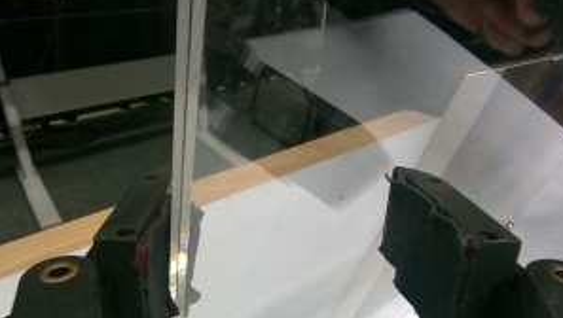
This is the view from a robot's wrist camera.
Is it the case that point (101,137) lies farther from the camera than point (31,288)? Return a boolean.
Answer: true
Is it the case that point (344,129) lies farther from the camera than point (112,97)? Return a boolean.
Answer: false
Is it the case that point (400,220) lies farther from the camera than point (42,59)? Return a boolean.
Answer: false
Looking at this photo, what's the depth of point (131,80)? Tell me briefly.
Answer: The camera sees point (131,80) at a depth of 1.69 m.
